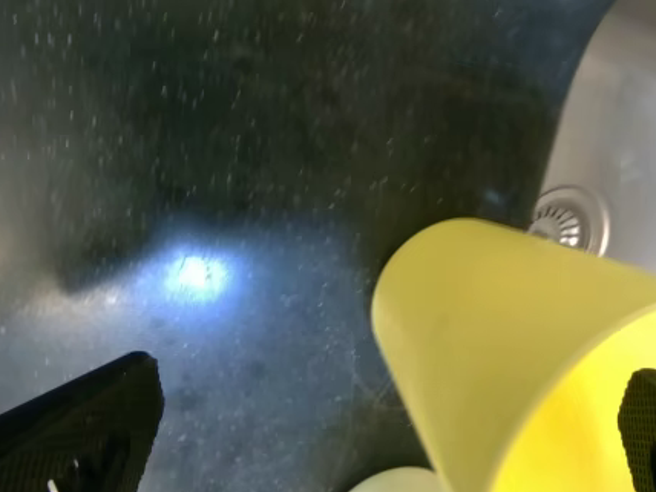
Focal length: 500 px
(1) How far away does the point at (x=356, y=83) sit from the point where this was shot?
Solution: 0.14 m.
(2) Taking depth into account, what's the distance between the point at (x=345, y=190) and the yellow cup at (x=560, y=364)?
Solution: 0.08 m.
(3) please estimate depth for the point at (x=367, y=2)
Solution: 0.14 m.
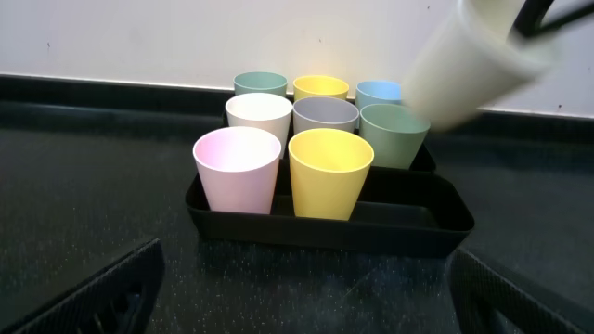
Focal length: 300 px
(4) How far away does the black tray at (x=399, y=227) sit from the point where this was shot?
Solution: 0.26 m.
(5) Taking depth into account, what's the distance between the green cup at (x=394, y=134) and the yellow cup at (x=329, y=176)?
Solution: 0.12 m.
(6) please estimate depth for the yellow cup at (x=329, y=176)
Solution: 0.24 m.
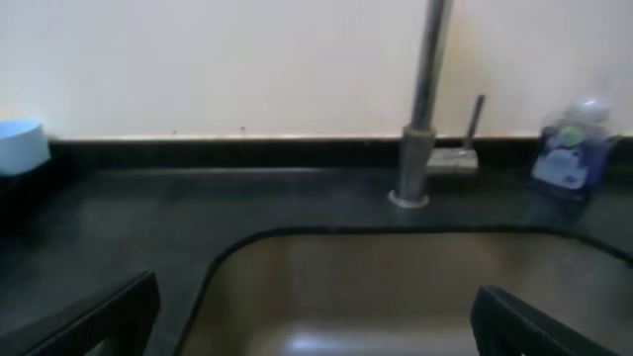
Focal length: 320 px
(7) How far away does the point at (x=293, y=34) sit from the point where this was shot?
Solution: 0.48 m.
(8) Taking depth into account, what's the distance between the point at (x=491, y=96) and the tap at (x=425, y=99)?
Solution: 0.20 m.
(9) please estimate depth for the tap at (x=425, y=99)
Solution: 0.41 m.
